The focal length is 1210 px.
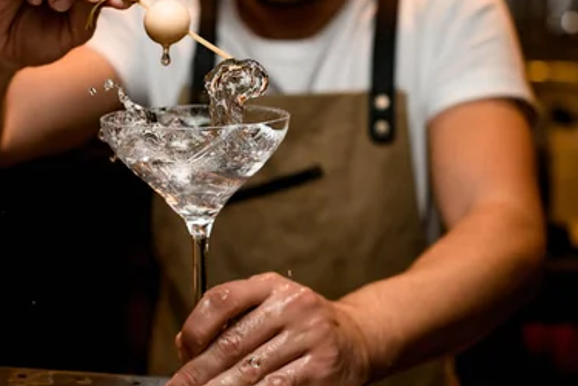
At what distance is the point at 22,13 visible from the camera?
1456mm

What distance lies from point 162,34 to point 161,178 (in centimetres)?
15

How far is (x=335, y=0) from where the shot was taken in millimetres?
2042

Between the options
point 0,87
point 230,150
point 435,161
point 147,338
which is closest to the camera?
point 230,150

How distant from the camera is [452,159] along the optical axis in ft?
6.17

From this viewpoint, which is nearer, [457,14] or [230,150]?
[230,150]

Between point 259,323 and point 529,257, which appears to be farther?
point 529,257

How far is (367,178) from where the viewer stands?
6.53ft

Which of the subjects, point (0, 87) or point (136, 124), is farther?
point (0, 87)

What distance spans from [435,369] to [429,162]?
331mm

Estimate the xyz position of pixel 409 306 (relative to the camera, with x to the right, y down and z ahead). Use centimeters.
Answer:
(15, 14, 152)

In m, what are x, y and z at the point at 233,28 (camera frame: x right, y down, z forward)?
(-0.09, -0.28, 2.06)

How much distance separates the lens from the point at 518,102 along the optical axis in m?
1.93

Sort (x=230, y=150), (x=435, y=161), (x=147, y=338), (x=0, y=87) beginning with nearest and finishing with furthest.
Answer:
(x=230, y=150) < (x=0, y=87) < (x=435, y=161) < (x=147, y=338)

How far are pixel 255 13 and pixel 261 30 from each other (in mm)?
30

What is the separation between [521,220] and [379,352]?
0.45m

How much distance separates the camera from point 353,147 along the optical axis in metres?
2.00

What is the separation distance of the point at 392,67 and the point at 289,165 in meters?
0.23

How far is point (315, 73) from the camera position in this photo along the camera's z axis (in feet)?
6.65

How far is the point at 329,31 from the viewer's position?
203 cm

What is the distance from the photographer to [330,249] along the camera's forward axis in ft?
6.47

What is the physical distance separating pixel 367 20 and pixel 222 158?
90cm

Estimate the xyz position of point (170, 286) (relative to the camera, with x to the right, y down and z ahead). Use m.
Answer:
(-0.20, 0.15, 2.01)
